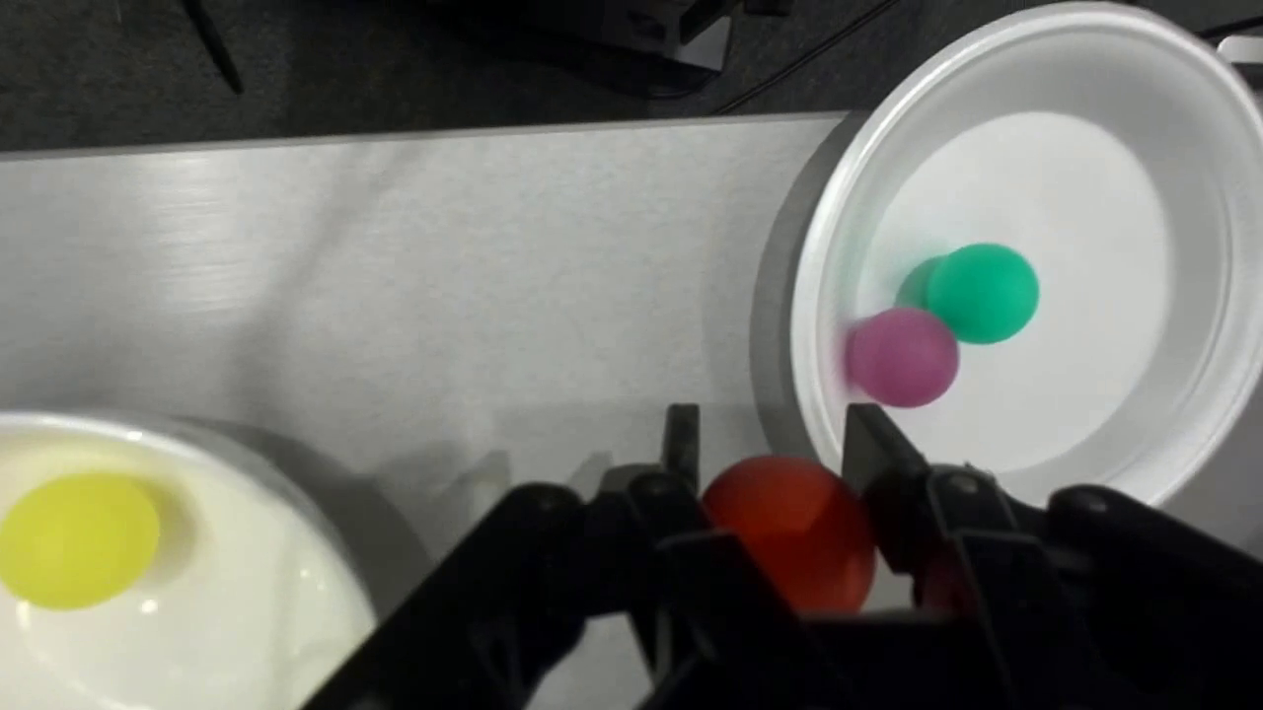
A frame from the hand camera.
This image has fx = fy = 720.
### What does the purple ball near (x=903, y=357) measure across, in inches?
1.7in

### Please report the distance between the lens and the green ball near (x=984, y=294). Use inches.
Estimated at 10.8in.

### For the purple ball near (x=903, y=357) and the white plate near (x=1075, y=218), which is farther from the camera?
I'd go with the white plate.

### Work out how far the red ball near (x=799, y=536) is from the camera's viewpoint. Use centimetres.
Around 14.9cm.

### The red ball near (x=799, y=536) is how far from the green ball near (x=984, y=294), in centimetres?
About 17.1cm, straight-line.

